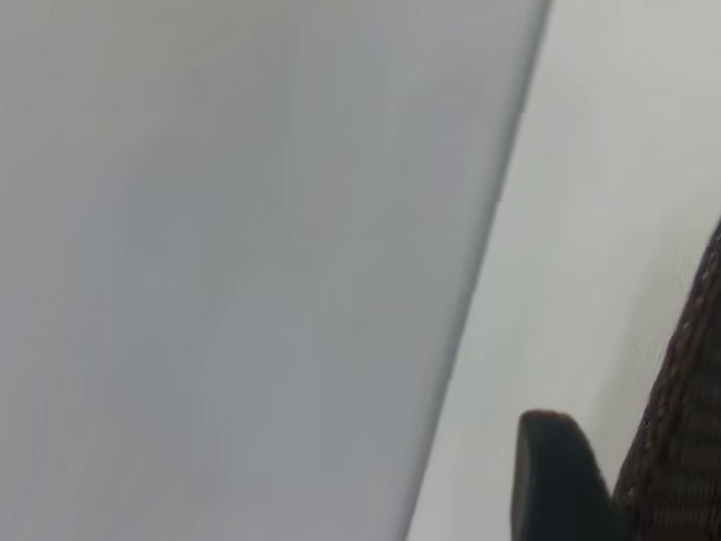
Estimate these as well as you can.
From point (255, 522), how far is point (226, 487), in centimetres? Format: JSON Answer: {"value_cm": 5}
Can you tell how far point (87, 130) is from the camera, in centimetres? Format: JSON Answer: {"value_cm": 55}
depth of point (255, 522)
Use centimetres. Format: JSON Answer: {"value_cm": 70}
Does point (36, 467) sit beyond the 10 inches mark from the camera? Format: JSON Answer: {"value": true}
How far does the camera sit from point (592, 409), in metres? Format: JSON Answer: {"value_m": 0.63}
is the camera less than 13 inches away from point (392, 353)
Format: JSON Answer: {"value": false}
